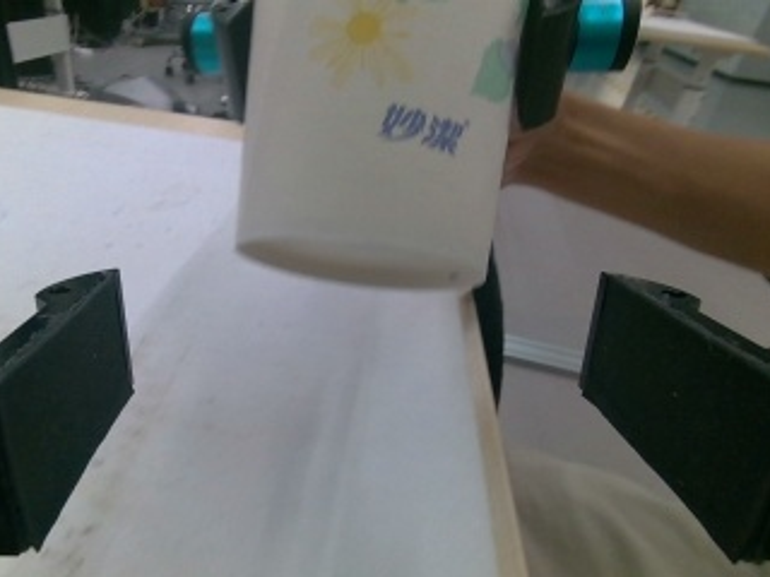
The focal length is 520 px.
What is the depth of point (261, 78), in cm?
10.0
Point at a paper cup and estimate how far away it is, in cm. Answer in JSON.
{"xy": [381, 87], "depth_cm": 8.8}
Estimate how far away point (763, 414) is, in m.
0.062
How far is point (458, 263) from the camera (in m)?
0.097
